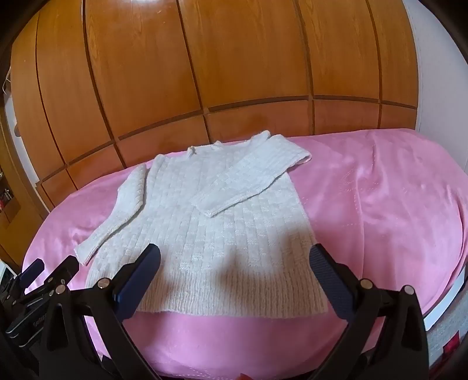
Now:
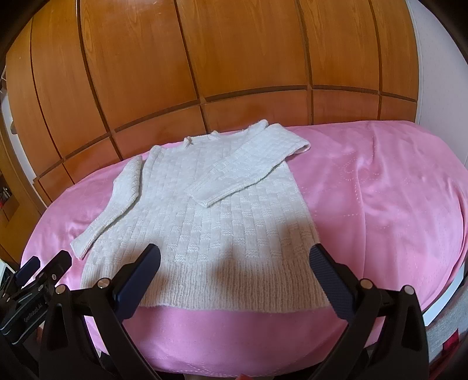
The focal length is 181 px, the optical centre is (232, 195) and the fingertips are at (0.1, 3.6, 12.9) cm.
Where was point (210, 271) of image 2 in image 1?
[214, 279]
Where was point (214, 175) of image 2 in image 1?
[218, 186]
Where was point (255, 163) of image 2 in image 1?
[257, 174]
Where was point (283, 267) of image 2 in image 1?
[284, 275]
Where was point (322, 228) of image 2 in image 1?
[322, 237]
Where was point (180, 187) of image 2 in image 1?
[184, 197]
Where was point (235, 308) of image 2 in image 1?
[238, 314]
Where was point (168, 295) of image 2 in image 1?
[173, 301]
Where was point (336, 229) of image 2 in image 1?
[335, 238]
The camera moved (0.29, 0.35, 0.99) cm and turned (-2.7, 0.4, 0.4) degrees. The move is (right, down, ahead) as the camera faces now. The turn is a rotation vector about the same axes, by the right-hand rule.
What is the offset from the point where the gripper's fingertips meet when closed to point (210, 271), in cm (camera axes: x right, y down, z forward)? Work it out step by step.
Same point in image 1: (214, 279)
Lens distortion: small
With the camera's turn undone = (214, 279) rotated by (2.7, -0.4, -0.4) degrees = (214, 269)
Disparity in x = 214 - 210 = 4 px, too small to triangulate
Depth by eye: about 21.7 cm
Right of the camera: about -2.8 cm
Down from the camera: about 9.8 cm
From the fingertips = (right, down, depth) - fingertips = (-2.8, 9.8, 21.7) - (0.1, 3.6, 12.9) = (-2.9, 6.2, 8.8) cm
Is that point where the fingertips would close? no
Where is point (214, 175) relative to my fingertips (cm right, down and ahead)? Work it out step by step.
Same point in image 1: (218, 186)
Lens distortion: small
With the camera's turn undone = (218, 186) rotated by (2.7, -0.4, -0.4) degrees = (217, 178)
Disparity in x = 217 - 214 = 3 px, too small to triangulate
Depth by eye: about 35.0 cm
Right of the camera = (x - centre x) * depth / focal length = (214 - 232) * 35.0 / 181 = -3.5 cm
Down from the camera = (y - centre y) * depth / focal length = (175 - 195) * 35.0 / 181 = -3.9 cm
From the fingertips = (right, down, depth) - fingertips = (-3.5, -3.9, 35.0) - (0.1, 3.6, 12.9) = (-3.6, -7.5, 22.1) cm
Is that point where the fingertips would close? no
